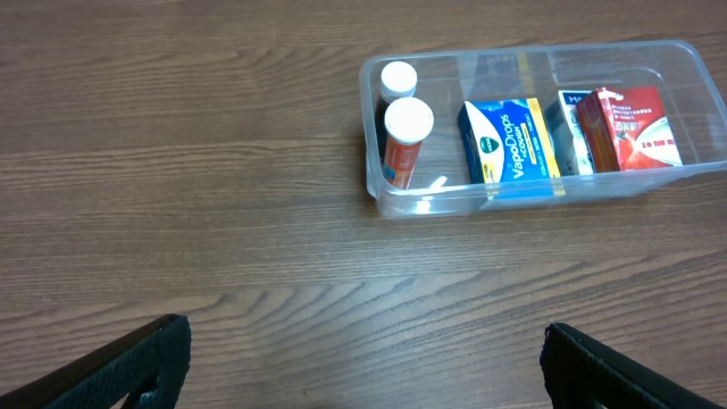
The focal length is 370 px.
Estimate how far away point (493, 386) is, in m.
0.333
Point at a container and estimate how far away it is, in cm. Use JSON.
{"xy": [520, 72], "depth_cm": 35.8}
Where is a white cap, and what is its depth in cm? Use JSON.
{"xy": [407, 117], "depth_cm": 25.8}
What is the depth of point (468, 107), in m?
0.389
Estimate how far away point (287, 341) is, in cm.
33.6
